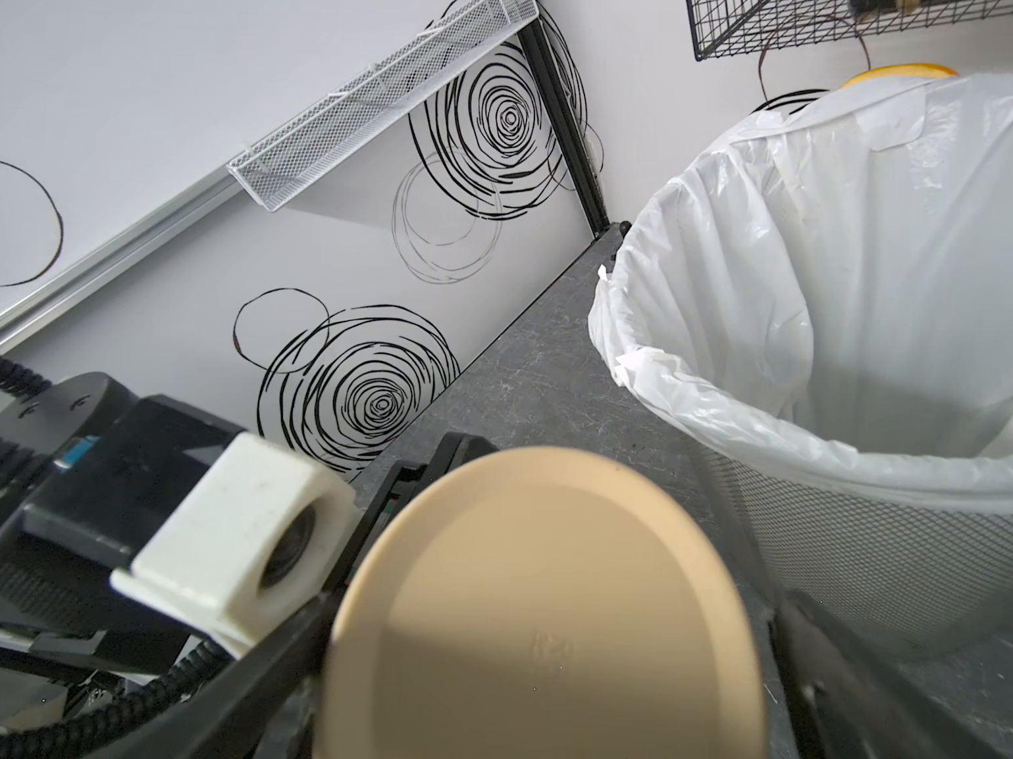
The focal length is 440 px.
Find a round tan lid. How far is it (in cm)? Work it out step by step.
Pixel: (544, 620)
Endpoints: (343, 603), (741, 603)
Apparent span = 741 - 343 = 398 px
Physical span ≈ 7.7 cm
Distance = focal length * physical span / apparent span = 440 * 7.7 / 398 = 8.5 cm
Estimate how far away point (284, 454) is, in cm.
9.6
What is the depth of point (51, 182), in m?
0.455
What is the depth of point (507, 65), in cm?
72.0
